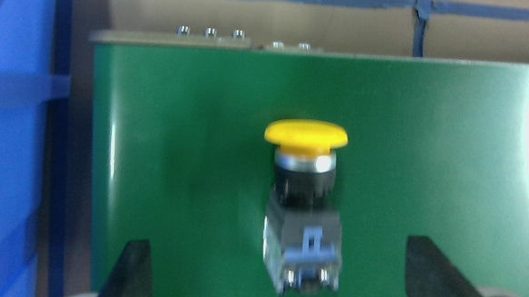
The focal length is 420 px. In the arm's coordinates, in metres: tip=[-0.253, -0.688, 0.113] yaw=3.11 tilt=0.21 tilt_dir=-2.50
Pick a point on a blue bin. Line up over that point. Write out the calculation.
Blue bin: pixel (4, 84)
Where the gripper would land: (249, 212)
Gap right in the picture ~ -0.105 m
Gap up in the picture ~ 0.066 m
Picture right, in the arm's axes = (cos(yaw), sin(yaw)) = (cos(3.11), sin(3.11)) = (-1.000, 0.032)
Picture up, in the arm's axes = (-sin(yaw), cos(yaw)) = (-0.032, -1.000)
Move = gap right * picture right + gap up * picture up = -0.105 * (-1.000, 0.032) + 0.066 * (-0.032, -1.000) = (0.103, -0.069) m
Goal = tip + move = (-0.253, -0.688) + (0.103, -0.069) = (-0.150, -0.757) m
Length of the move = sqrt(0.103**2 + (-0.069)**2) = 0.124 m
Lined up before the move (within 0.02 m)? 0.124 >= 0.02, so no
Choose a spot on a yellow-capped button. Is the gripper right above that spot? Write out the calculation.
Yellow-capped button: pixel (310, 138)
Where the gripper would land: (249, 212)
Gap right in the picture ~ 0.029 m
Gap up in the picture ~ 0.039 m
Picture right, in the arm's axes = (cos(yaw), sin(yaw)) = (cos(3.11), sin(3.11)) = (-1.000, 0.032)
Picture up, in the arm's axes = (-sin(yaw), cos(yaw)) = (-0.032, -1.000)
Move = gap right * picture right + gap up * picture up = 0.029 * (-1.000, 0.032) + 0.039 * (-0.032, -1.000) = (-0.030, -0.038) m
Goal = tip + move = (-0.253, -0.688) + (-0.030, -0.038) = (-0.283, -0.726) m
Length of the move = sqrt((-0.030)**2 + (-0.038)**2) = 0.048 m
Lined up (within 0.02 m)? 0.048 >= 0.02, so no
